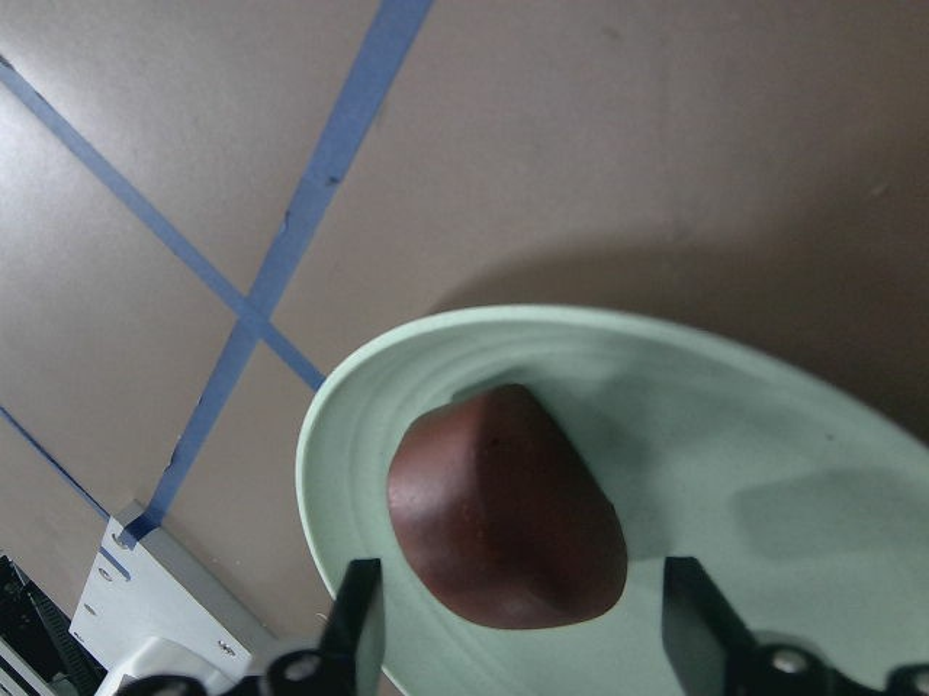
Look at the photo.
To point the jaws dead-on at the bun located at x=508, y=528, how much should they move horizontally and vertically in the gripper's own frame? 0.004 m left, then 0.020 m up
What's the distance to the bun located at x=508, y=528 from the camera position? 0.146 m
